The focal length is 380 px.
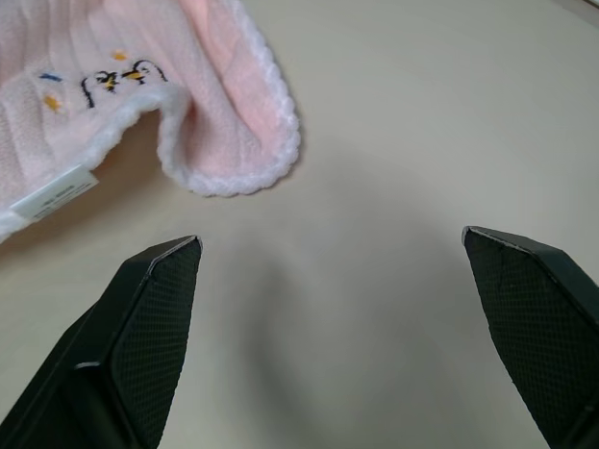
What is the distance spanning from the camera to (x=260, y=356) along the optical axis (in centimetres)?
12.6

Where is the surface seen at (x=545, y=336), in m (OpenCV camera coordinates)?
(0.045, 0.020, 0.069)

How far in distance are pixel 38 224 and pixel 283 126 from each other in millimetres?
114

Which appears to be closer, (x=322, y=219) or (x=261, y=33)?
(x=322, y=219)

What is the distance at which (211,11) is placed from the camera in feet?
0.760

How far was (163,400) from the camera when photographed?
0.072 metres

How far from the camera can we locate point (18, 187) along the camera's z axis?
139 mm

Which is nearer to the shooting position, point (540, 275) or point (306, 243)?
point (540, 275)

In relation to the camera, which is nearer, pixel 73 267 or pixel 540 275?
pixel 540 275

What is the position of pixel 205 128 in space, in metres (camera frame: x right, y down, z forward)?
(-0.044, -0.045, 0.177)

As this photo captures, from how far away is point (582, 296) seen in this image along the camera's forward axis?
6.4 centimetres

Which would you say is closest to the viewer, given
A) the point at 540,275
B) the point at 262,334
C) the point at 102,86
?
the point at 540,275

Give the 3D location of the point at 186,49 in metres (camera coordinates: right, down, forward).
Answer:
(-0.063, -0.098, 0.209)

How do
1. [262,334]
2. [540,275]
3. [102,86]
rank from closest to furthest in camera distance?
[540,275] → [262,334] → [102,86]

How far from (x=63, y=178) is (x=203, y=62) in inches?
4.32

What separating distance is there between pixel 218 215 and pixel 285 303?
0.047 m

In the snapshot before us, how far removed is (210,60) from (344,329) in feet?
0.525

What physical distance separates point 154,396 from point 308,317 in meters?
0.076

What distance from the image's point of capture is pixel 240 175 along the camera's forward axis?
168mm

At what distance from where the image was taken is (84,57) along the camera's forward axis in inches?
7.58

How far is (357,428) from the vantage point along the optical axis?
0.386 feet

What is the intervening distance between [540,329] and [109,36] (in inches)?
9.29

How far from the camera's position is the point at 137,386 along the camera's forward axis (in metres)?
0.062
